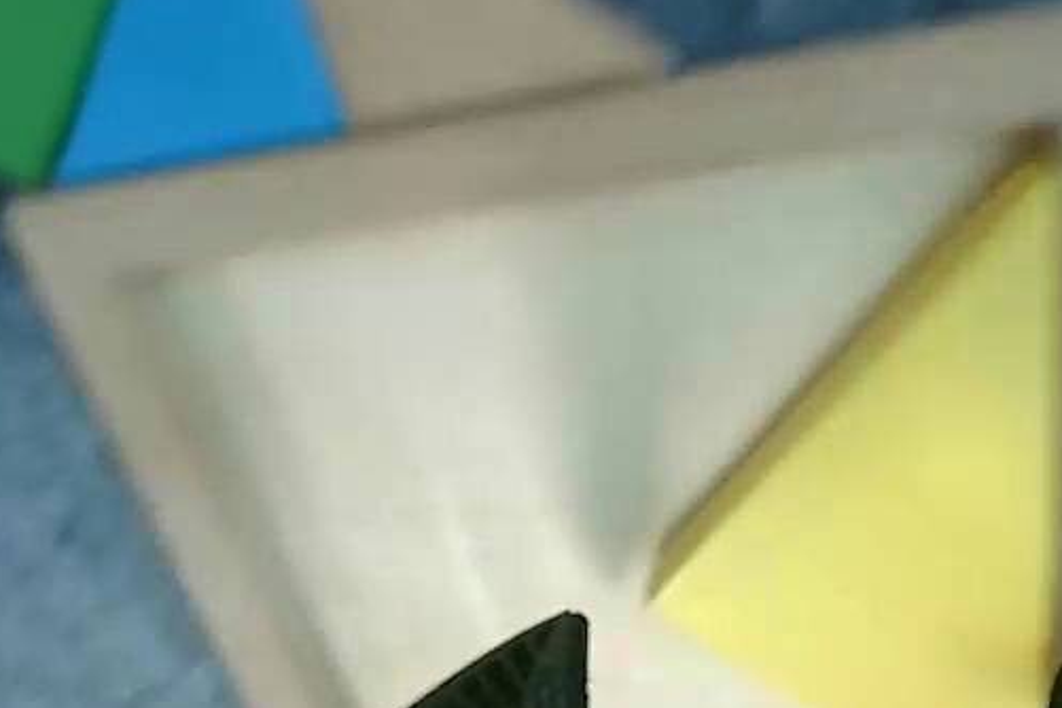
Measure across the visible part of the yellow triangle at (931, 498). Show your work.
Real span ≈ 3.8 cm
Endpoints: (726, 482), (1058, 508)
Apparent span = √((1058 - 726)² + (508 - 482)²) = 333 px
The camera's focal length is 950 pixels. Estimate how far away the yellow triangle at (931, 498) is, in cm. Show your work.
Depth = focal length × real span / apparent span = 950 × 3.8 / 333 = 10.8 cm
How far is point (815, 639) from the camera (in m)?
0.122
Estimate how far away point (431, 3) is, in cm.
9.8
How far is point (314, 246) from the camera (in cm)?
11.1
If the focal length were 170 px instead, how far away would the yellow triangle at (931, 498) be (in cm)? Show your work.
Depth = focal length × real span / apparent span = 170 × 3.8 / 333 = 1.9 cm
